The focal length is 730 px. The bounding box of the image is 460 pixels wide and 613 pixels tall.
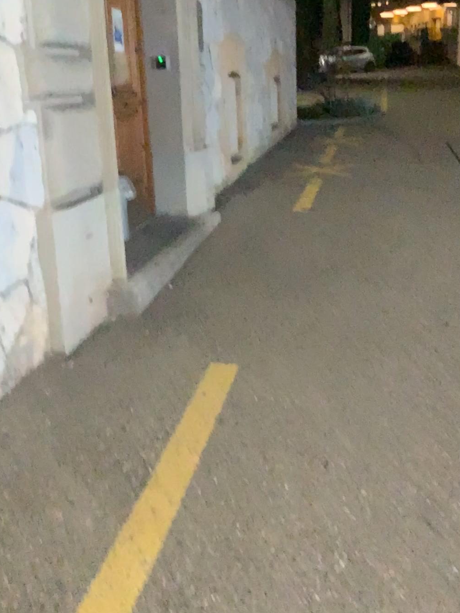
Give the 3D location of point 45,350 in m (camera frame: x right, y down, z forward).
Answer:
(-0.91, 0.21, 3.66)

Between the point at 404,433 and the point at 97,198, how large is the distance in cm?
219

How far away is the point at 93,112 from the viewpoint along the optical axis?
158 inches

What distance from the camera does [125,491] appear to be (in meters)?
2.60

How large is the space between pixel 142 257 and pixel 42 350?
1.46 metres

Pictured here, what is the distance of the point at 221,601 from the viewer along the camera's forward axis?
2.11 metres

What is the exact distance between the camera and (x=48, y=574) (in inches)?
87.3

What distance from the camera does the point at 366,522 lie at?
2423mm

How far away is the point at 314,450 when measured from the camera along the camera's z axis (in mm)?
2845

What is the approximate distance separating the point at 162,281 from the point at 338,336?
1322 mm

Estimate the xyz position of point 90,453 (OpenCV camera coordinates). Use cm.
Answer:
(-53, 55, 284)

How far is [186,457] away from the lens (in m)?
2.82

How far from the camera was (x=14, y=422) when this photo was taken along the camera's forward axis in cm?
306

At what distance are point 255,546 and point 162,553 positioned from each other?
0.29m

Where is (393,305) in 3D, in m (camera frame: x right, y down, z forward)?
(0.95, -0.01, 4.27)

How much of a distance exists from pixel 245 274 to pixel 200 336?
1005 millimetres

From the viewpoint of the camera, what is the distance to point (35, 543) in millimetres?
2349
